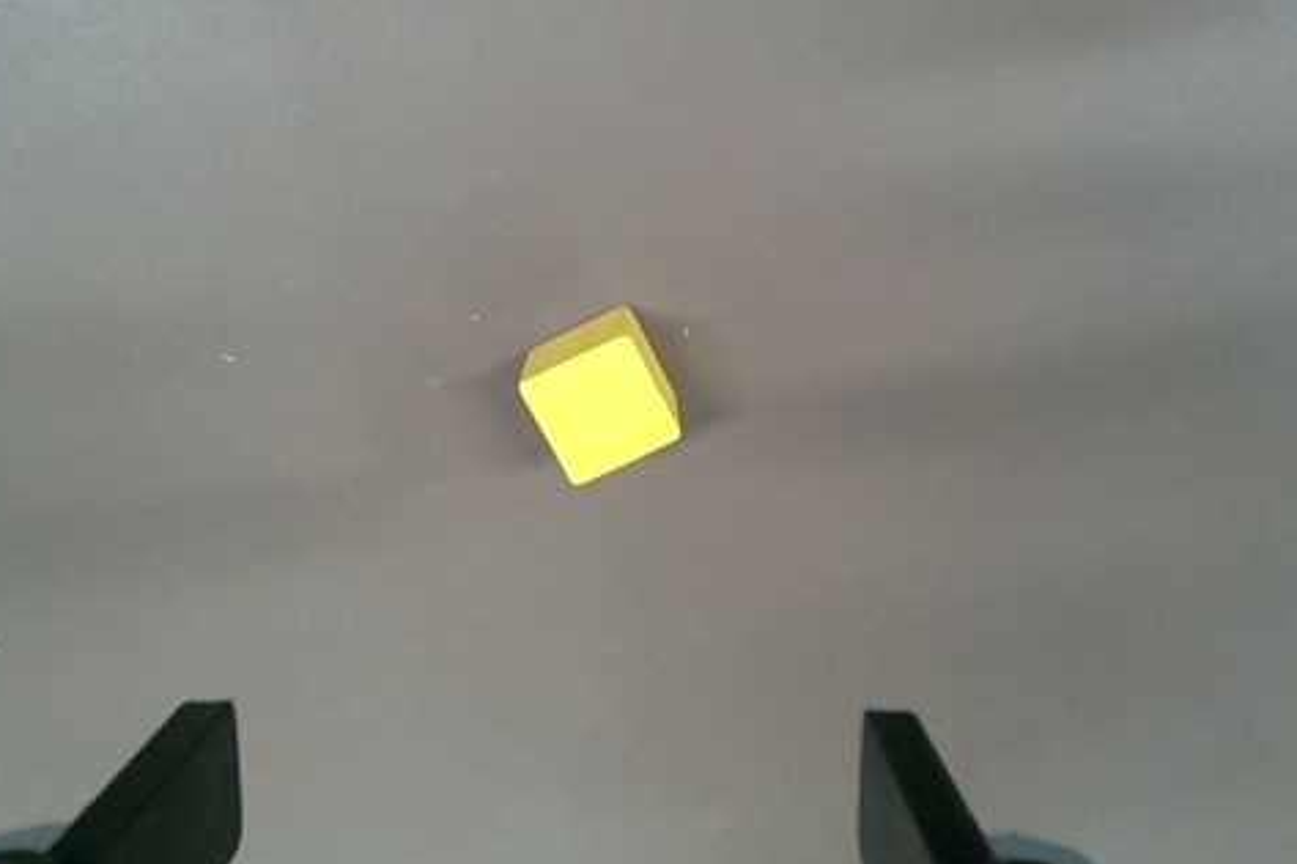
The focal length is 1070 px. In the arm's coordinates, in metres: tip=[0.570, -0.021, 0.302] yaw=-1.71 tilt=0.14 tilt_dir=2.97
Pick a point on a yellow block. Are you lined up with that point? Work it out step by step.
Yellow block: at (601, 399)
Where the gripper would land: (598, 327)
Offset right in the picture ≈ 0.001 m
Offset up in the picture ≈ -0.025 m
Picture right, in the arm's axes = (cos(yaw), sin(yaw)) = (cos(-1.71), sin(-1.71)) = (-0.139, -0.990)
Picture up, in the arm's axes = (-sin(yaw), cos(yaw)) = (0.990, -0.139)
Move = offset right × picture right + offset up × picture up = 0.001 × (-0.139, -0.990) + (-0.025) × (0.990, -0.139) = (-0.025, 0.002) m
New position = tip + move = (0.570, -0.021) + (-0.025, 0.002) = (0.545, -0.019) m
Length of the move = √((-0.025)² + 0.002²) = 0.025 m
Lined up (within 0.02 m)? 0.025 ≥ 0.02, so no
